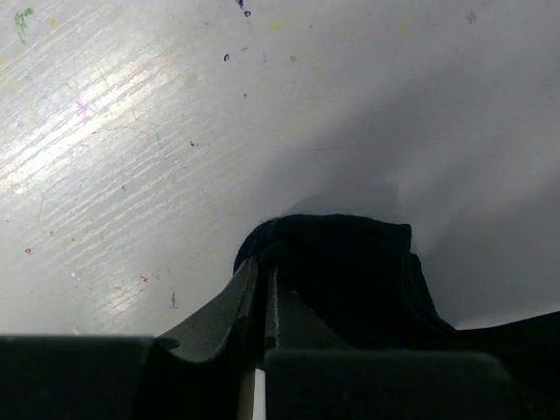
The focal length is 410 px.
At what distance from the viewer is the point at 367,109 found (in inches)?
5.57

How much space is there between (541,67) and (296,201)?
9.7 centimetres

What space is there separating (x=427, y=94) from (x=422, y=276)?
0.070 m

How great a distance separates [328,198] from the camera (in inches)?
5.93

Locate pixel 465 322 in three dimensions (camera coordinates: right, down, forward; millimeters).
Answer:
(79, 48, 171)

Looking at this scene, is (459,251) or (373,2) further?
(459,251)

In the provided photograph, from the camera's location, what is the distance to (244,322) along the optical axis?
8.9cm

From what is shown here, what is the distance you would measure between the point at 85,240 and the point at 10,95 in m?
0.054

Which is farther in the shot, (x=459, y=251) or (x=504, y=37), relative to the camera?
(x=459, y=251)

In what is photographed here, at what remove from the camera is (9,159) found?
0.461 feet

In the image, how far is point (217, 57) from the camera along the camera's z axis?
0.441 ft

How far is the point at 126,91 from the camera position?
0.136 metres

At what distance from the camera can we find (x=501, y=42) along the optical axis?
13.7 centimetres

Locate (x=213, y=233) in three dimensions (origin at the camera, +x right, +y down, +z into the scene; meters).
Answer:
(-0.025, 0.009, 0.152)

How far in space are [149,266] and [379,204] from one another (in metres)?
0.090

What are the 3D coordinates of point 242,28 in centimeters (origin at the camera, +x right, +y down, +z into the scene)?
(-1.2, -5.8, 13.2)

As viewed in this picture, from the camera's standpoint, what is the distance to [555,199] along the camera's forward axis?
15.5 centimetres

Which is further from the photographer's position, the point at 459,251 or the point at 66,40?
the point at 459,251

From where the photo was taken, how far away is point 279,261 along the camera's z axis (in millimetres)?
142

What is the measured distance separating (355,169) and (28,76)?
0.114 m

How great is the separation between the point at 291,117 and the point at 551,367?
4.21 inches
